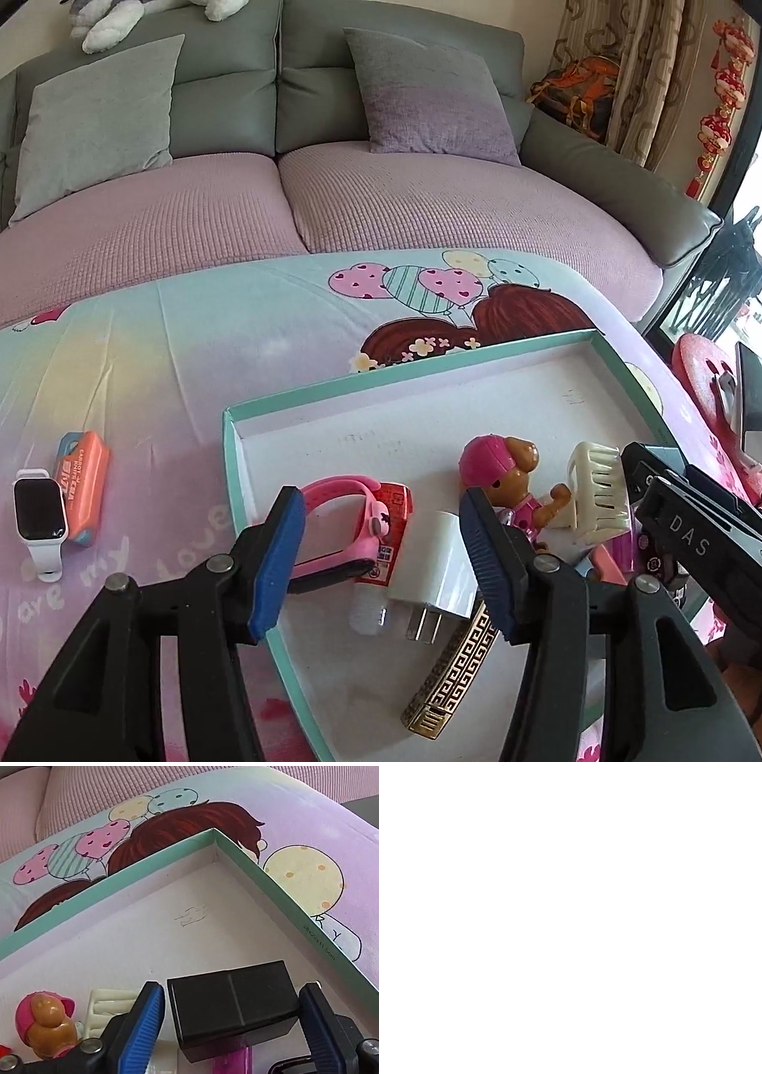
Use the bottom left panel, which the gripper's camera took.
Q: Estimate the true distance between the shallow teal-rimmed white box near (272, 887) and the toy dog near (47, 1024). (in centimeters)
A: 15.3 cm
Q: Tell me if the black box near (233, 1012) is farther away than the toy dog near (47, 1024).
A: no
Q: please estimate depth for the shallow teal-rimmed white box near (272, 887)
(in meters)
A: 0.178 m
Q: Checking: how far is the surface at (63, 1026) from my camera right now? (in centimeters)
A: 14.8 cm
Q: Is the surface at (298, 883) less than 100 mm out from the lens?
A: no
